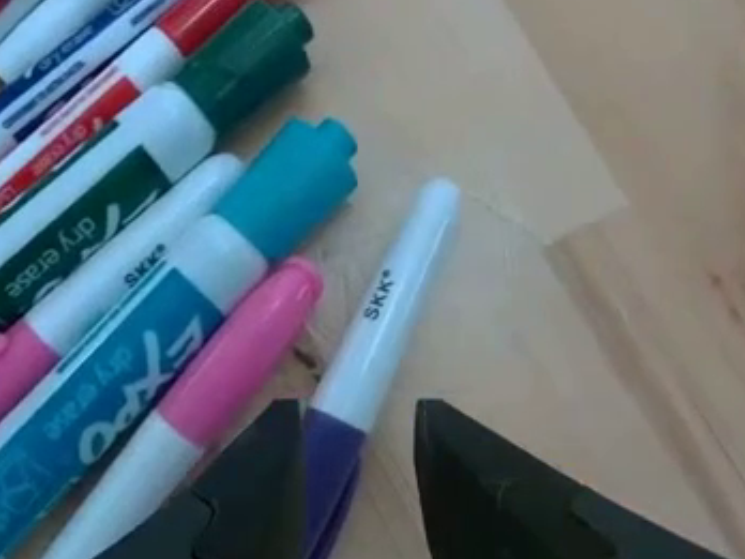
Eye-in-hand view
Right now, the purple cap at pixel x=332, y=476 is two centimetres from the gripper tips.
